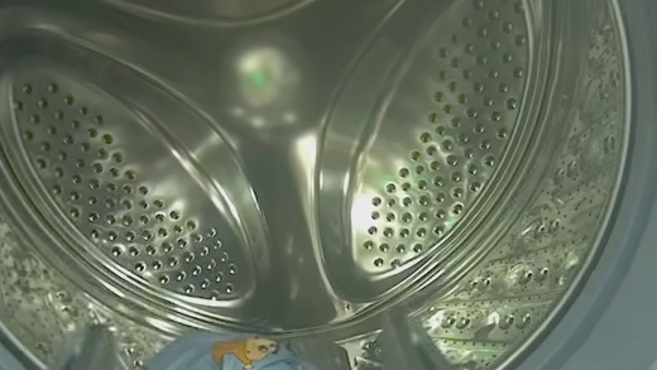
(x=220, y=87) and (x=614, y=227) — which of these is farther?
(x=220, y=87)

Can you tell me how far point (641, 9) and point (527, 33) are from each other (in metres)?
0.329

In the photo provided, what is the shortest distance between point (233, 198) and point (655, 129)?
0.377 metres

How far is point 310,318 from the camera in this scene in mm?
589

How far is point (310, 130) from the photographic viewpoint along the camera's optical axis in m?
0.535

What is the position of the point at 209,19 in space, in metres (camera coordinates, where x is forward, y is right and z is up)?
(0.505, -0.095, 0.129)

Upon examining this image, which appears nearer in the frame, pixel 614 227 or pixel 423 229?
pixel 614 227

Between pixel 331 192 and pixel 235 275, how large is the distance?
0.120 metres

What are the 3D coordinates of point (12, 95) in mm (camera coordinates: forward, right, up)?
(512, -266, 76)

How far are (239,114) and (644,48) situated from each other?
1.162ft

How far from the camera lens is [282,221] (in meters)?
0.558

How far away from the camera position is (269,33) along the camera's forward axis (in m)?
0.513

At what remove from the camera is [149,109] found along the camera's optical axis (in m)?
0.525

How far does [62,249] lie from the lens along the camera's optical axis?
543mm

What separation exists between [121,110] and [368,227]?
0.239 metres

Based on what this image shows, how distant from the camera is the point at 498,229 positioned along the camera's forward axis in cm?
57.9

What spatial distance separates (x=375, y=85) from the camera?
0.532 metres

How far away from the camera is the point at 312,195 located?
1.811 ft

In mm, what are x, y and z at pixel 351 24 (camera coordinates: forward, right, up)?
(517, 18, 125)

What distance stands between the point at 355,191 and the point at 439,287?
0.406 ft
